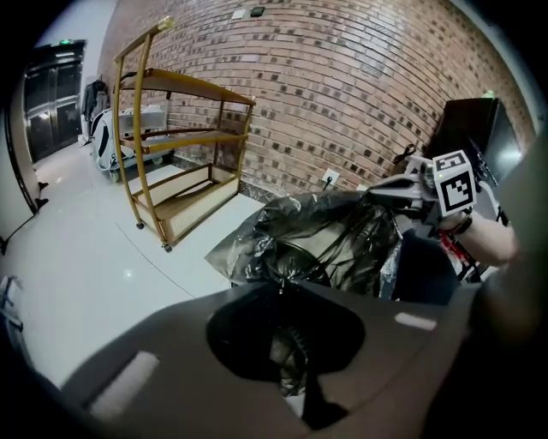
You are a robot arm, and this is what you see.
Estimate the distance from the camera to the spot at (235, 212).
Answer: The spot at (235, 212) sits 84.8 cm from the camera.
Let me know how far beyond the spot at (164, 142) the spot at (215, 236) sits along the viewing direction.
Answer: Along the optical axis, the spot at (215, 236) is offset behind the spot at (164, 142) by 35.7 cm.
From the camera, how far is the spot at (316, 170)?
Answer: Measured from the camera, the spot at (316, 170) is 79.8 cm away.
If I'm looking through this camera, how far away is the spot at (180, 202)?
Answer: The distance from the camera to the spot at (180, 202) is 69.9 cm.
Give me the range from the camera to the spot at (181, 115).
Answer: The z-distance from the camera to the spot at (181, 115) is 79.3 cm.
